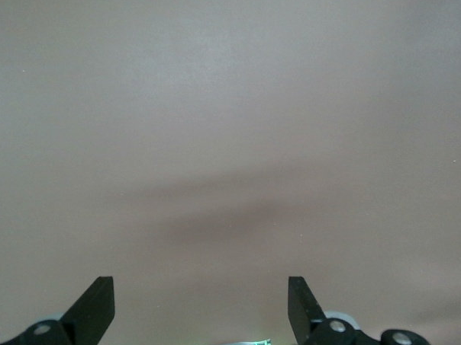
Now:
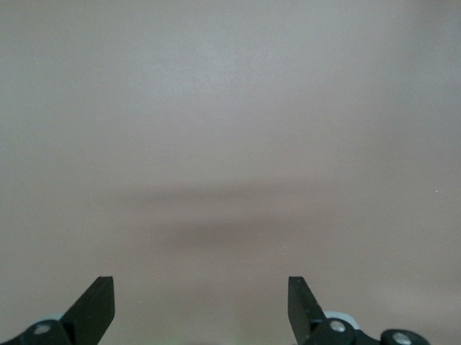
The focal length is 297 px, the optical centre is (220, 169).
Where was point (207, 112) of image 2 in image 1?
[207, 103]
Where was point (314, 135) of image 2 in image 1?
[322, 115]
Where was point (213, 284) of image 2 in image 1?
[231, 280]
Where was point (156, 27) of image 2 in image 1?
[143, 18]
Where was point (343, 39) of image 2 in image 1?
[344, 11]
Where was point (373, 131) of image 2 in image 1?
[383, 105]
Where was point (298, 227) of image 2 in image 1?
[313, 213]
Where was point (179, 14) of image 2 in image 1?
[167, 1]
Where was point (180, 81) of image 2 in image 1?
[175, 73]
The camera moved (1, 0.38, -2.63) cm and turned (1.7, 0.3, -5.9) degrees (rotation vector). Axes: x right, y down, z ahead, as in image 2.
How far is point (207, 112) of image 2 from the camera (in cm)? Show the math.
In image 1: (207, 103)
Lens distortion: small
With the camera's turn undone = (207, 103) rotated by (-1.7, -0.3, 5.9) degrees = (212, 111)
Disparity in x = 212 - 207 = 5 px, too small to triangulate
Estimated depth ≈ 58.0 cm
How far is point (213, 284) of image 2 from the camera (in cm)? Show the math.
In image 1: (231, 280)
Lens distortion: small
With the camera's turn undone = (231, 280) rotated by (-1.7, -0.3, 5.9) degrees = (218, 291)
Disparity in y = 291 - 284 = 7 px, too small to triangulate
Estimated depth ≈ 65.3 cm
